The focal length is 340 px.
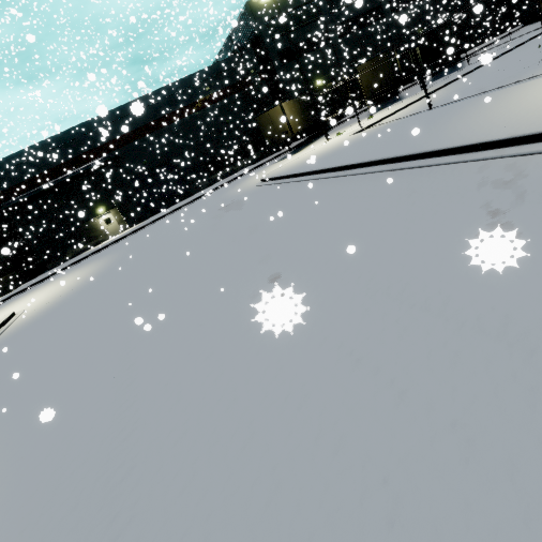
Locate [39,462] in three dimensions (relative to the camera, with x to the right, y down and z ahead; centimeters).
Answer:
(-310, 255, 448)

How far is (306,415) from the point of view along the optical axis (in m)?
3.26

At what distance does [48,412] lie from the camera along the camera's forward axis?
14.5 feet

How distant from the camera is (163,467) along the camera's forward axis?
11.3 feet

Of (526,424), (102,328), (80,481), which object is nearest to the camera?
(526,424)

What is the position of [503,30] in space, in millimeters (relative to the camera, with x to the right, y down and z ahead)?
(32076, -33312, 48404)

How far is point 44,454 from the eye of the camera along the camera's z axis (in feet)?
15.0

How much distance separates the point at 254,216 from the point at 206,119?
1132 inches

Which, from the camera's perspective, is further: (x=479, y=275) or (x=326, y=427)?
(x=479, y=275)

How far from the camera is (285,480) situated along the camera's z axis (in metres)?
2.76

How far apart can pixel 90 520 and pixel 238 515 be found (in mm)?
1657

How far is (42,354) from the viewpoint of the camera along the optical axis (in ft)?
29.6

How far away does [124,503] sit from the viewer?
3.23m

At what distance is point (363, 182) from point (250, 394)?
7953 mm

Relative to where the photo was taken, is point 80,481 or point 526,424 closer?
point 526,424

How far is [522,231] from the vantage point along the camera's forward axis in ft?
14.4

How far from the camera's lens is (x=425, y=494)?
89.5 inches

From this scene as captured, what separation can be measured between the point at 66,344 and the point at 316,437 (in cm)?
819

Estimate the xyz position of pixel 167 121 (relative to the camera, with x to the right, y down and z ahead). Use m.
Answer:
(-10.92, -15.71, 35.17)

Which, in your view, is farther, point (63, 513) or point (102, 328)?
point (102, 328)

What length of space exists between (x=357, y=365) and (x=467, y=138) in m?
7.35

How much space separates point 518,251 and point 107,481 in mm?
4195

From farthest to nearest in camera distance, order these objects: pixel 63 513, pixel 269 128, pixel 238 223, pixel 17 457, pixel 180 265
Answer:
pixel 269 128, pixel 238 223, pixel 180 265, pixel 17 457, pixel 63 513
